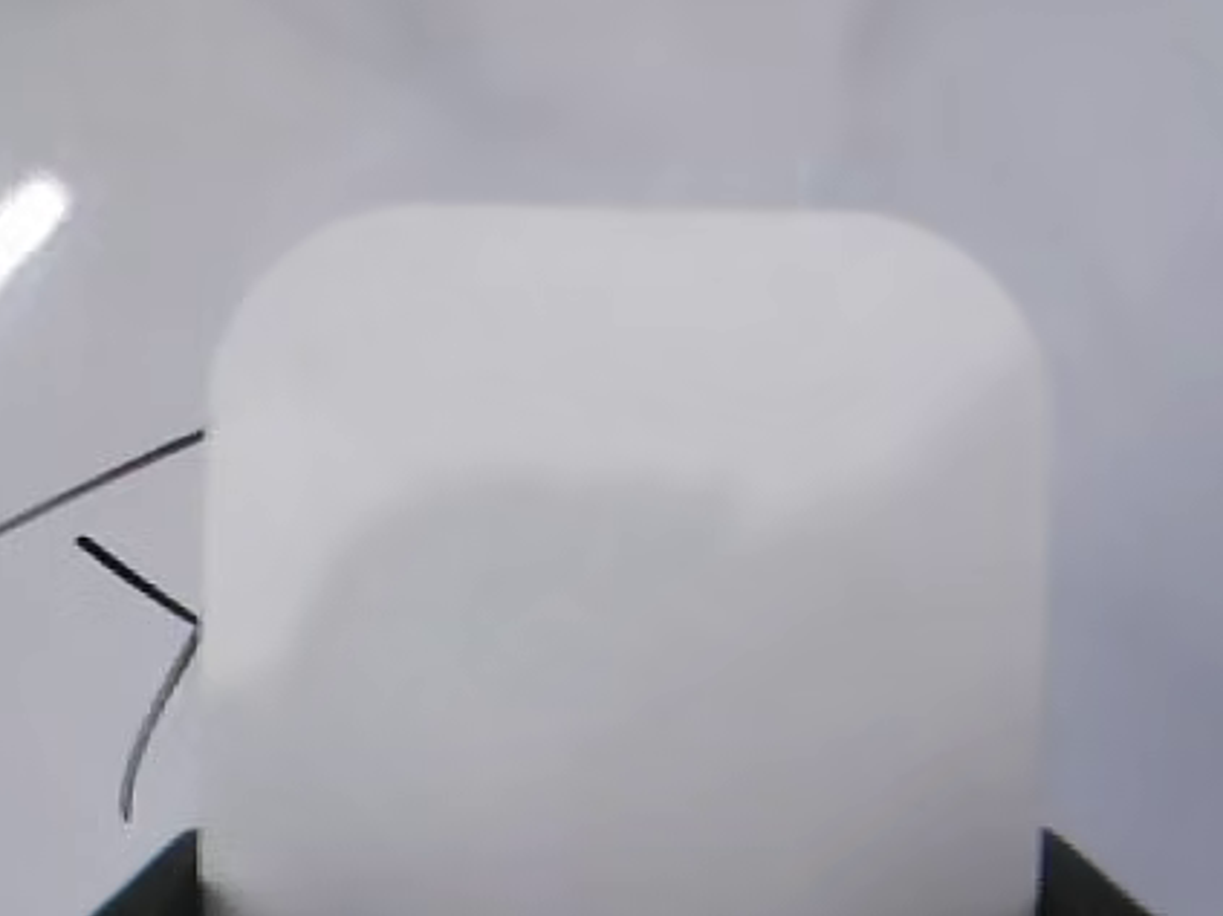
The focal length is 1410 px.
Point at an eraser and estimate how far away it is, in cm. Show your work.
Position in the image: (628, 640)
Endpoints: (205, 782), (1037, 792)
Size in the image = sqrt((1037 - 205)^2 + (792 - 782)^2) = 832 px
True size: about 6.0 cm
Depth = focal length * true size / size in the image = 1410 * 6.0 / 832 = 10.2 cm
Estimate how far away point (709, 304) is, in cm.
10.0
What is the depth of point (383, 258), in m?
0.100
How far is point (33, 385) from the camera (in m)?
0.241
